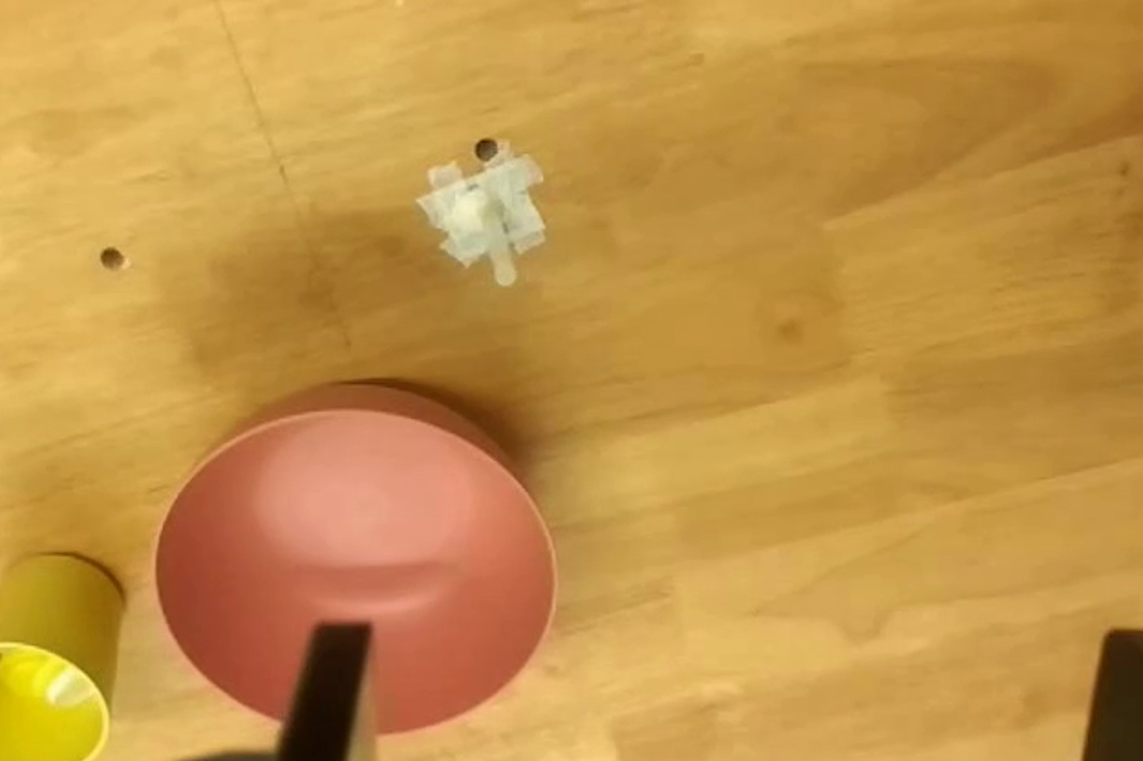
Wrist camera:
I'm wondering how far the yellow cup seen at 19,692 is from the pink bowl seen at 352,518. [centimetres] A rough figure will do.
approx. 17 centimetres
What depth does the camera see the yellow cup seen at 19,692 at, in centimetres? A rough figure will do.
approx. 62 centimetres
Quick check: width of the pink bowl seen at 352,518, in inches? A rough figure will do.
approx. 6 inches
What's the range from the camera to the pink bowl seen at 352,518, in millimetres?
approx. 612 millimetres
